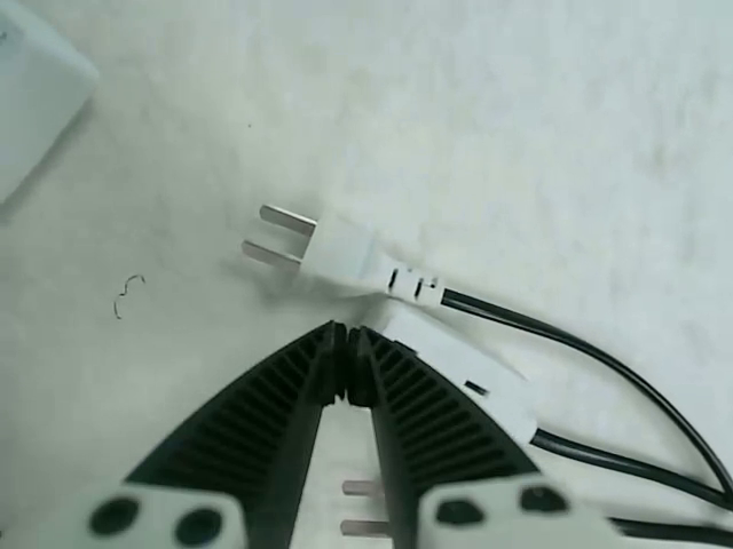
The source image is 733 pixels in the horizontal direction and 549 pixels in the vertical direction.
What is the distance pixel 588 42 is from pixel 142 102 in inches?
5.06

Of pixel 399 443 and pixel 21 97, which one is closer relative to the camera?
pixel 399 443

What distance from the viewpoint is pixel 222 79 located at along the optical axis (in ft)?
0.482

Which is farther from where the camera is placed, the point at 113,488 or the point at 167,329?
the point at 167,329

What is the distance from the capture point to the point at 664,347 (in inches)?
6.24

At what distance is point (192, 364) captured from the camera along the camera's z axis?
6.04 inches

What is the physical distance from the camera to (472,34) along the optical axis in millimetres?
148

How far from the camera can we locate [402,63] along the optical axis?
14.8 centimetres

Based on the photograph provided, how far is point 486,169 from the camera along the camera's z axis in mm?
152

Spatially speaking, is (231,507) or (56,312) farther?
(56,312)

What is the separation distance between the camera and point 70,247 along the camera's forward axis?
0.488 feet

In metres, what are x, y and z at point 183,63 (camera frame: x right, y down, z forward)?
(-0.054, -0.060, 0.146)

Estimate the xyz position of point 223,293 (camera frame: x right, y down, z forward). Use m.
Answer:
(-0.045, 0.005, 0.152)

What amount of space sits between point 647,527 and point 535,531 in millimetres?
119

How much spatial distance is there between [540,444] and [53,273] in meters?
0.151

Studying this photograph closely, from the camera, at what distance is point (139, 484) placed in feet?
0.256

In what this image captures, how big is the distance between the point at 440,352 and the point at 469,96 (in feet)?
0.243

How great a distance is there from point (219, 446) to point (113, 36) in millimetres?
120

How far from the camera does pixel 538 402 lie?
0.521 ft

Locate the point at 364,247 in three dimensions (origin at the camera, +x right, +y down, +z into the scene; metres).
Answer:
(-0.003, -0.007, 0.139)
